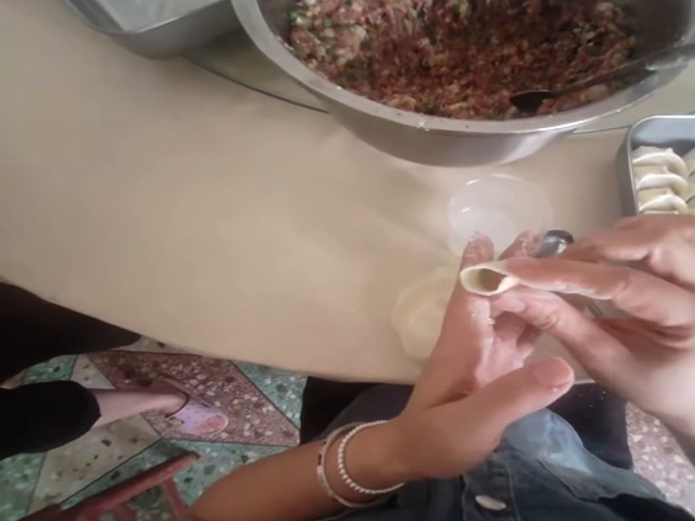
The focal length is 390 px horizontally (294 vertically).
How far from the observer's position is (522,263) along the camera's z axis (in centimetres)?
13.8

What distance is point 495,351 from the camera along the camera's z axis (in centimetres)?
17.6

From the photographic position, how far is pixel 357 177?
327 millimetres

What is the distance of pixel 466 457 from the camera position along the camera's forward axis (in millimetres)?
131

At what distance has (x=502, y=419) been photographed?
128 mm

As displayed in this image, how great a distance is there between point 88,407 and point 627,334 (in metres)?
0.858

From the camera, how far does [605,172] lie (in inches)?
11.63

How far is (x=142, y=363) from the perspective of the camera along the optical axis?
1136 mm

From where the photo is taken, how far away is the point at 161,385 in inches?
43.02

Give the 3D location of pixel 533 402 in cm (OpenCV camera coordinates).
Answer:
(6.7, 6.8, 12.6)

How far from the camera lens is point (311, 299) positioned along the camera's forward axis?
29.9 centimetres

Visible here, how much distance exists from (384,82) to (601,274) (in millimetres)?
243

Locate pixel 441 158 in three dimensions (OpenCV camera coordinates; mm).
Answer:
(70, -98, 281)

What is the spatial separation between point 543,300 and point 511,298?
0.013 metres

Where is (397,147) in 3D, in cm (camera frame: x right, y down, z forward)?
(3.8, -10.6, 28.0)
